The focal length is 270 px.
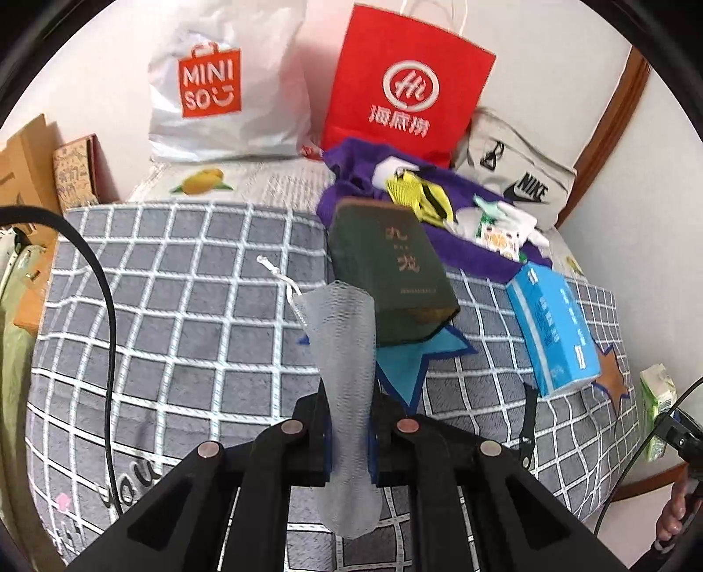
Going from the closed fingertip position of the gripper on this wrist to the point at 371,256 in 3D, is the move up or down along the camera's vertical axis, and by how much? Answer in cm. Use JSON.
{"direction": "up", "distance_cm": 7.1}

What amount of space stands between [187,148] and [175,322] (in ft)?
0.895

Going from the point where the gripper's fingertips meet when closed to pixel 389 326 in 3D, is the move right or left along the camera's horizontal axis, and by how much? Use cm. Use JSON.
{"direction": "right", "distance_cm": 3.1}

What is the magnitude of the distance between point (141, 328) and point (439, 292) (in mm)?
241

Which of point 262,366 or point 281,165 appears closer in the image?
point 262,366

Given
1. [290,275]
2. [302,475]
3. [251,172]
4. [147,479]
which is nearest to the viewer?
[302,475]

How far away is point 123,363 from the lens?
0.155 meters

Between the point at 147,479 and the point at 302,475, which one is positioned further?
the point at 147,479

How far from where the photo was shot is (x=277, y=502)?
0.048 m

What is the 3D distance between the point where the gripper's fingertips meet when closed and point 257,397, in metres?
0.082

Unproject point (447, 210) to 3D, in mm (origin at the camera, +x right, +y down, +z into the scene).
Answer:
(131, -123, 319)

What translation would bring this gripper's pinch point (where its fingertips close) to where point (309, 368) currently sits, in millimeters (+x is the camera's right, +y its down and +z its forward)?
(-27, 12, 66)

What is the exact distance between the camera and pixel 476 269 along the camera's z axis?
0.306 m

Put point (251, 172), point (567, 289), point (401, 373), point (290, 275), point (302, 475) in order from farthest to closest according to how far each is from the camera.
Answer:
point (251, 172) → point (567, 289) → point (290, 275) → point (401, 373) → point (302, 475)

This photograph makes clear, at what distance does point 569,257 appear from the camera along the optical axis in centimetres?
47.4

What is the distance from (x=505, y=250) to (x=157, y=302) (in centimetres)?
41.1

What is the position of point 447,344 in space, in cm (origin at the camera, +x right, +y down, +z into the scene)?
(9.6, 3.7, 24.4)

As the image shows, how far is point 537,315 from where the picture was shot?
25.7 centimetres

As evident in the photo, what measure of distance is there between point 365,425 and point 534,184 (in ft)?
1.843

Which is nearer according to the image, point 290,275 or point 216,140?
point 290,275

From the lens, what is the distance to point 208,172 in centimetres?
30.6

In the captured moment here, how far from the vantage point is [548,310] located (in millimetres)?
240

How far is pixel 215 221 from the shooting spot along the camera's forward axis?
0.783 feet

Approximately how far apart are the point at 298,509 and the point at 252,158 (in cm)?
42.2

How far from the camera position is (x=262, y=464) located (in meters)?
0.060

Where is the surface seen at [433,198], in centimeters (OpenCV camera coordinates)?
(11.3, -13.9, 32.1)

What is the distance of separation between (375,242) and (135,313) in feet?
0.699
